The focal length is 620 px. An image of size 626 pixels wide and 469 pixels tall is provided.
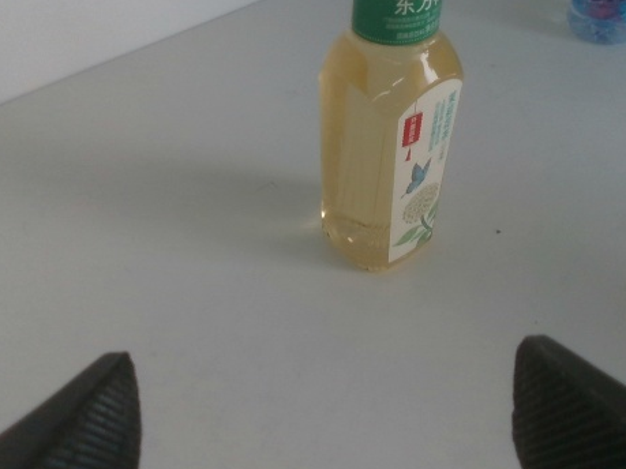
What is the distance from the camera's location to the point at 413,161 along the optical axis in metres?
0.317

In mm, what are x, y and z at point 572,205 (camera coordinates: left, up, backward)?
(-175, 20, -420)

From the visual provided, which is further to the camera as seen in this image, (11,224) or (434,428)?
(11,224)

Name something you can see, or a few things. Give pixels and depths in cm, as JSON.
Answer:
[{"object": "tea bottle", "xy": [393, 137], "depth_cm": 30.1}]

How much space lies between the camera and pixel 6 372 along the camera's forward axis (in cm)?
34.8

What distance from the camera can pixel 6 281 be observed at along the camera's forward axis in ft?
1.285

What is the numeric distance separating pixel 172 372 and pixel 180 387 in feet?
0.035

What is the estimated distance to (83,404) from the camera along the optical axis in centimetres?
9.4

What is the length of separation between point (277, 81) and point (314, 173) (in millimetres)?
123

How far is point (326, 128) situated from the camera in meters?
0.328

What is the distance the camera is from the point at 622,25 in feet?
1.724

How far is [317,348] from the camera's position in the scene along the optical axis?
0.352 metres

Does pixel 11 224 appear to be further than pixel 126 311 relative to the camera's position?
Yes

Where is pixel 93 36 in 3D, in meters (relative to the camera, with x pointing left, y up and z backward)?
(0.186, 0.168, -0.524)

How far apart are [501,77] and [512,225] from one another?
0.556 feet

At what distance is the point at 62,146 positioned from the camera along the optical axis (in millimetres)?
482

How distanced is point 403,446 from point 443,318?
0.083 meters
